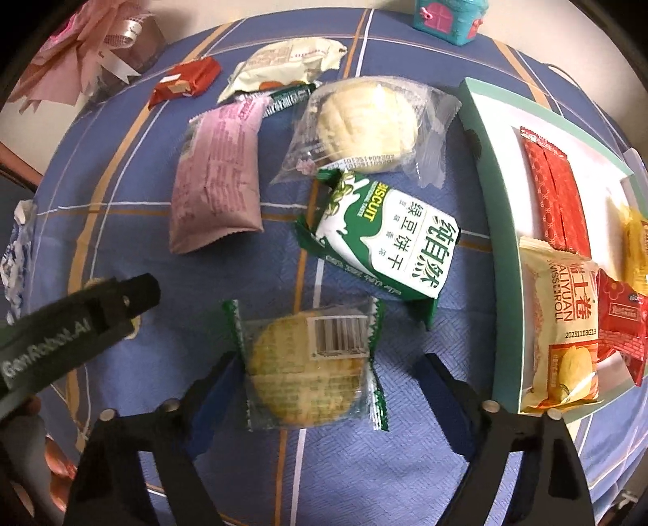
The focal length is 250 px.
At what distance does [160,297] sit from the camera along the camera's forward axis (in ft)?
0.43

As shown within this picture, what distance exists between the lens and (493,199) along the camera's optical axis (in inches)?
4.44

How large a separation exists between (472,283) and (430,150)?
73 millimetres

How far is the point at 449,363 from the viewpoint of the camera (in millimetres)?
113

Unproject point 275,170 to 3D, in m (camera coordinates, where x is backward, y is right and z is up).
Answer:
(-0.138, -0.032, 0.070)

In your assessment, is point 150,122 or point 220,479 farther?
point 150,122

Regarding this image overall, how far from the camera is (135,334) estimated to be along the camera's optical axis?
0.415ft

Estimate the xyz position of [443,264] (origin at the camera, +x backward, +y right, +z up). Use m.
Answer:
(-0.100, 0.050, 0.009)

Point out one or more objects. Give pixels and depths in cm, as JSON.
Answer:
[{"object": "wrapped round cake", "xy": [308, 364], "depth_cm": 10.0}, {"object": "box", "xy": [492, 227], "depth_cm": 11.8}]

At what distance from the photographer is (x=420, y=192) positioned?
0.425 ft

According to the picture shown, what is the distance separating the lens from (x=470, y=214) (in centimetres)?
12.5

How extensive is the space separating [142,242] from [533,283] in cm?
24.9

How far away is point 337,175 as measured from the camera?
0.12 metres

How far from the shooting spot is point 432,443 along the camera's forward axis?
10.5 centimetres

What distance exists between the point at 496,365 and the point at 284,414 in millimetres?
113

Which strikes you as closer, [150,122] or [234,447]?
[234,447]

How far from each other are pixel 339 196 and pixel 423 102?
0.253 ft

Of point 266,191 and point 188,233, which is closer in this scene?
point 188,233
